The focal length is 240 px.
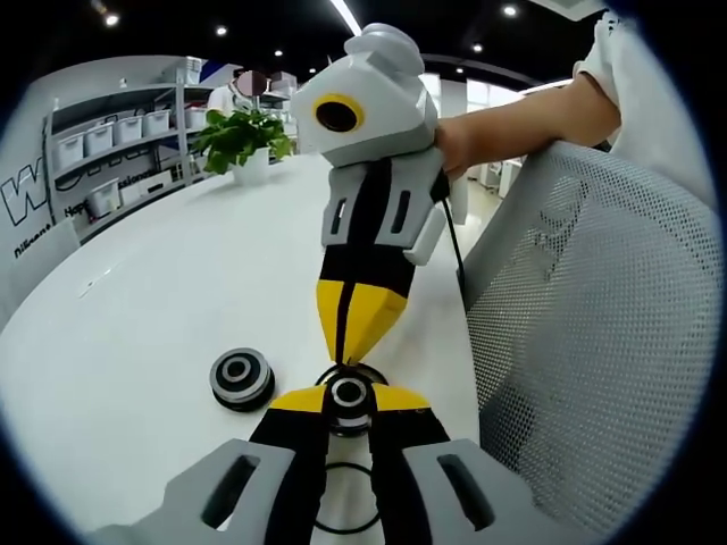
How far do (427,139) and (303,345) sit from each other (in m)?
0.163

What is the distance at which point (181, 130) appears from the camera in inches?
59.14

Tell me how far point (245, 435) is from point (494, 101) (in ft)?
19.737

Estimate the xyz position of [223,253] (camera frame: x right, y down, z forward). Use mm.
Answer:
(-194, -33, 305)

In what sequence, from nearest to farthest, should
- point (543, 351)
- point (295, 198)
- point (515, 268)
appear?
1. point (543, 351)
2. point (515, 268)
3. point (295, 198)

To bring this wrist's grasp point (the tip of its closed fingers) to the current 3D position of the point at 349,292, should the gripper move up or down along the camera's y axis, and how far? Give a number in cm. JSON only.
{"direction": "up", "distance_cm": 5.0}

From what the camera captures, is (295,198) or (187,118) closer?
(295,198)

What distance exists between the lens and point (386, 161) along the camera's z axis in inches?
5.51

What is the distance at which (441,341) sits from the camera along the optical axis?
176mm

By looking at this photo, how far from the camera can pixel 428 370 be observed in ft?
0.507

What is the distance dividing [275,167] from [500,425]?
1.283 meters

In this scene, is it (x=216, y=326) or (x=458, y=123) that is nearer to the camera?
(x=458, y=123)

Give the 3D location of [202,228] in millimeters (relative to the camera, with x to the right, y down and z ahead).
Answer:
(-312, -96, 402)

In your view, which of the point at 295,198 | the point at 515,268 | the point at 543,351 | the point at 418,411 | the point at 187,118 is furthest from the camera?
the point at 187,118

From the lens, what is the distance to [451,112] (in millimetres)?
4007

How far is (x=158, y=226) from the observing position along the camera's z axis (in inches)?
18.07

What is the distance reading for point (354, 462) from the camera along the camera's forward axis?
102 mm

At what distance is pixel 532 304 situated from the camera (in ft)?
0.488

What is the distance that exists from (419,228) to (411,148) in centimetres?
5.0

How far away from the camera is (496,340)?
0.166 m

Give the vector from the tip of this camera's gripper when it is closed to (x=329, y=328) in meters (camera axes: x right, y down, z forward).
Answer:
(-0.020, -0.029, 0.018)

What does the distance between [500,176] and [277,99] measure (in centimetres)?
433.7

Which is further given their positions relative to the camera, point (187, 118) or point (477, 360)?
point (187, 118)

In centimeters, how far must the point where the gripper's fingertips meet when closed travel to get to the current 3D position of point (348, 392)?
1.6

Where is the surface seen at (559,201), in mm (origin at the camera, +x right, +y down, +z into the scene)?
(175, -66, 148)

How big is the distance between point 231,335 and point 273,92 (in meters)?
4.089

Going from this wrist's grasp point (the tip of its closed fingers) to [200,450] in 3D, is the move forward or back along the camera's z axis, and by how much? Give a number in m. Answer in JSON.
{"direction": "back", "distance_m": 0.021}
